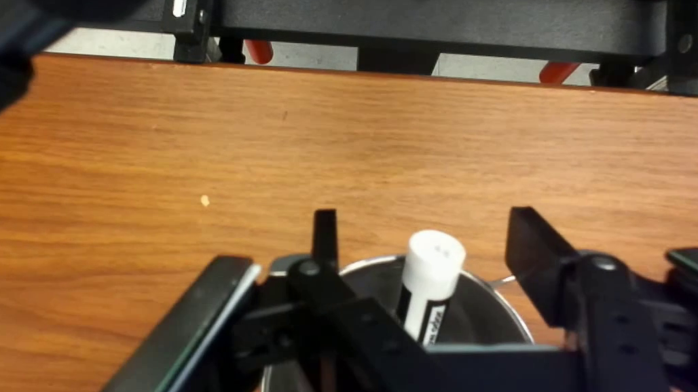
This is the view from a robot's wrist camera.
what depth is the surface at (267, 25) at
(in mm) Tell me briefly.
292mm from the camera.
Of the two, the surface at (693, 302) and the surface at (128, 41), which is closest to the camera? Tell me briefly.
Pretty sure it's the surface at (693, 302).
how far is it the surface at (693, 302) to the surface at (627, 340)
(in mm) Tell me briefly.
~41mm
